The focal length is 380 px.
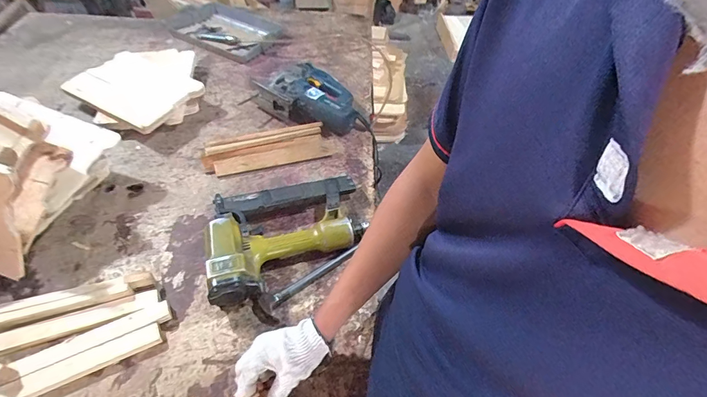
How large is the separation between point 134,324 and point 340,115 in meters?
0.560

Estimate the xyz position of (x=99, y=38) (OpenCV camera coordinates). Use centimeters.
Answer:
(-78.5, -49.4, 117.7)

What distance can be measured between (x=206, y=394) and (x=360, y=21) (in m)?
1.047

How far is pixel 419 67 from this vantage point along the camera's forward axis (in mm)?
2143

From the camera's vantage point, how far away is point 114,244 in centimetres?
69.0

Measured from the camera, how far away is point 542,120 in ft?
0.726

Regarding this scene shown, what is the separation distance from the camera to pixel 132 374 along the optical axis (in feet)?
1.820

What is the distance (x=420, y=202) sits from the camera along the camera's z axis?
0.463 metres

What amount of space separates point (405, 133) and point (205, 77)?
1.089m

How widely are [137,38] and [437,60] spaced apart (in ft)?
5.214

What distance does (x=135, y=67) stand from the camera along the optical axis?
1.049 m

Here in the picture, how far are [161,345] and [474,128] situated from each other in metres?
0.555

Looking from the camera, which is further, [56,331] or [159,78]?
[159,78]

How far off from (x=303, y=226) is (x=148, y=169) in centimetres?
37.2

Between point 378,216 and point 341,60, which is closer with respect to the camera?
point 378,216

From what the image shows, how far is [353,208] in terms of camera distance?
764 mm

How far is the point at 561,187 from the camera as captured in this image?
20.4cm

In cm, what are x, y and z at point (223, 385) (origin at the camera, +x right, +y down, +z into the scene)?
(-18.7, 27.0, 54.9)

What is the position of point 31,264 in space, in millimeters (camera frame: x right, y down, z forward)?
(-551, 114, 649)

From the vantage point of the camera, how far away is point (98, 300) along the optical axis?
60.3 centimetres

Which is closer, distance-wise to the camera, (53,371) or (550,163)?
(550,163)

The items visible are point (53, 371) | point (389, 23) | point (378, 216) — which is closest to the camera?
point (378, 216)

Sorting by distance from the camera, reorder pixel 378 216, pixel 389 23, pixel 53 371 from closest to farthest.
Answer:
pixel 378 216 → pixel 53 371 → pixel 389 23
